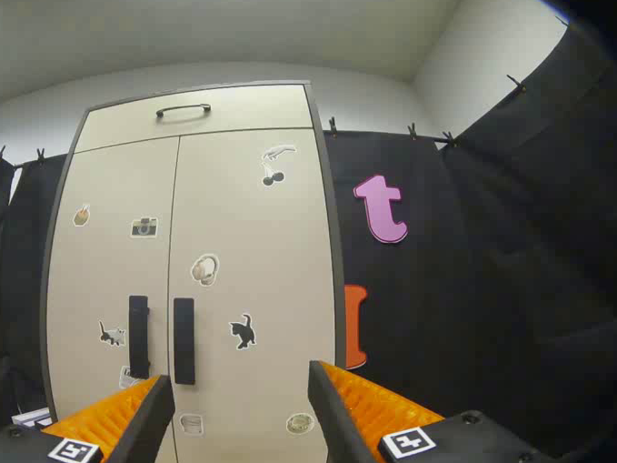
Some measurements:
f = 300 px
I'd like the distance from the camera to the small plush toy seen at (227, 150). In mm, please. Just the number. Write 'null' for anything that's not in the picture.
null
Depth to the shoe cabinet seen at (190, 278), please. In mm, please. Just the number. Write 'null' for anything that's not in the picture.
418
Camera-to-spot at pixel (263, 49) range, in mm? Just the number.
2027
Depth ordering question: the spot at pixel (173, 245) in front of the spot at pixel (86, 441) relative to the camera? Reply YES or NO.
NO.
